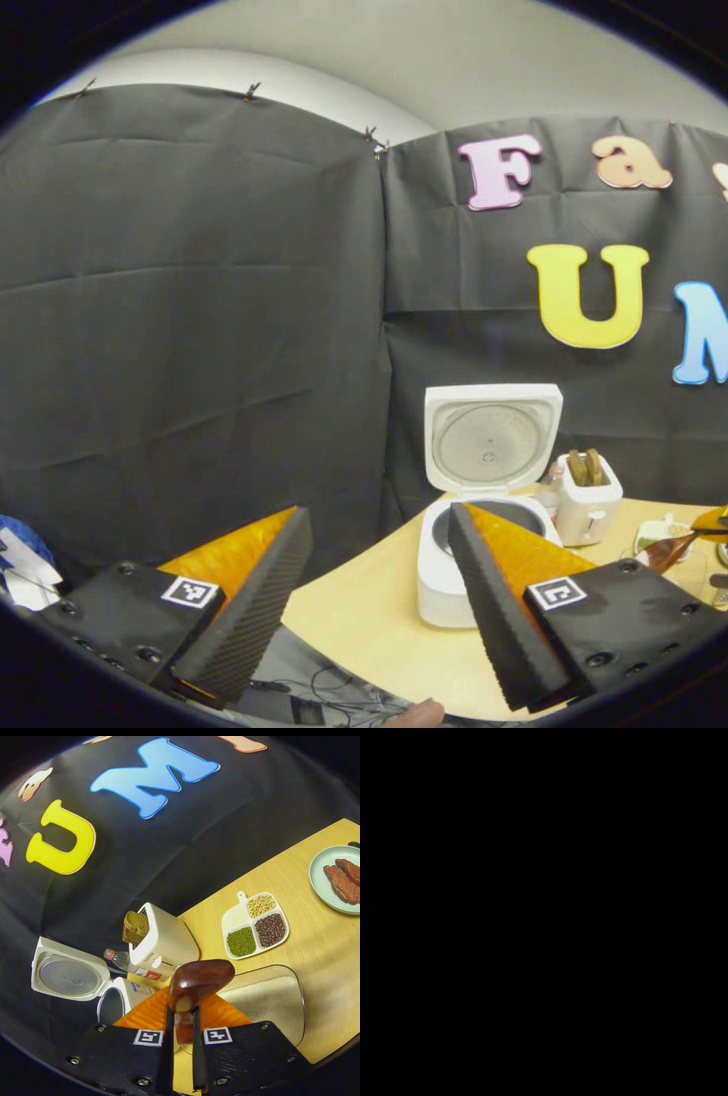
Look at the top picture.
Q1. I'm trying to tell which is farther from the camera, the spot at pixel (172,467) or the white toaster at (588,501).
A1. the spot at pixel (172,467)

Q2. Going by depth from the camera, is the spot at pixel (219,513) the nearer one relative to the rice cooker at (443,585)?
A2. no

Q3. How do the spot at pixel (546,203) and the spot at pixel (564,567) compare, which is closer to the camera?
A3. the spot at pixel (564,567)

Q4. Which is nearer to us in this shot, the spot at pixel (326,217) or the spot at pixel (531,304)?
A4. the spot at pixel (531,304)

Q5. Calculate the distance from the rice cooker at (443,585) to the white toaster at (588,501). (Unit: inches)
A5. 15.1 inches

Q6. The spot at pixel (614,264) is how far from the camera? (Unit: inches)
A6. 25.4 inches

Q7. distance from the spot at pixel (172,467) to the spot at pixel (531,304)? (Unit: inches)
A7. 43.0 inches

